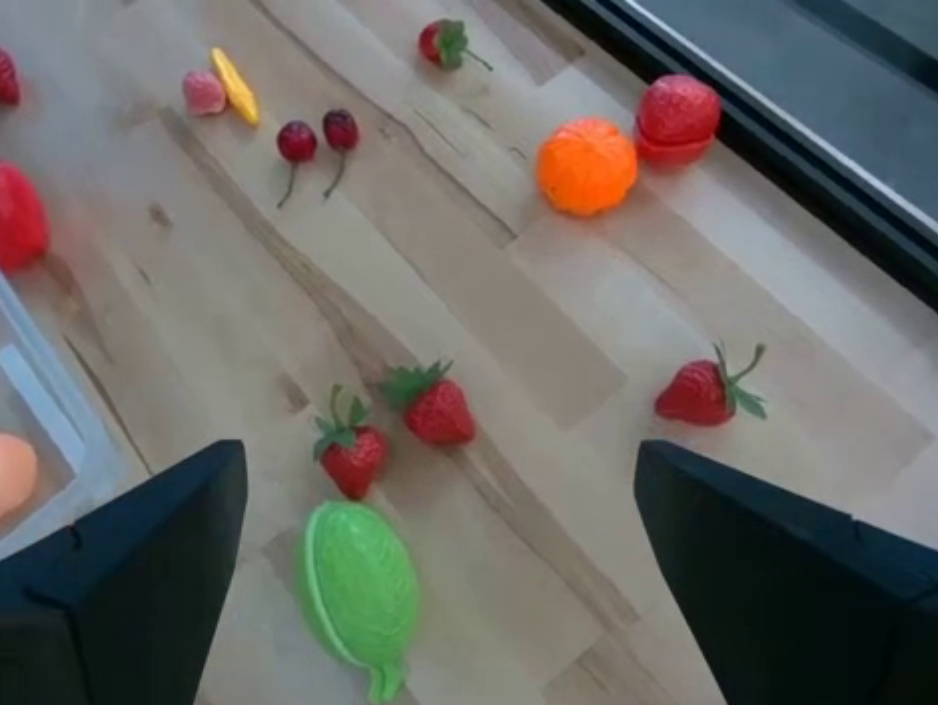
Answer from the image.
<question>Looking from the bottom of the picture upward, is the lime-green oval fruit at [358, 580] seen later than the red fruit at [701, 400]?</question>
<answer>no</answer>
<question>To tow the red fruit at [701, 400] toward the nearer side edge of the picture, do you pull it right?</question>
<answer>yes</answer>
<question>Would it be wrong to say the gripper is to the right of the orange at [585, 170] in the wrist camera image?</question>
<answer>yes</answer>
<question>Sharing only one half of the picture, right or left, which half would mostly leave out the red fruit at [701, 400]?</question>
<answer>left</answer>
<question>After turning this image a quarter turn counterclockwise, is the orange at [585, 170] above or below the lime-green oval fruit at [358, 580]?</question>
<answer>above</answer>
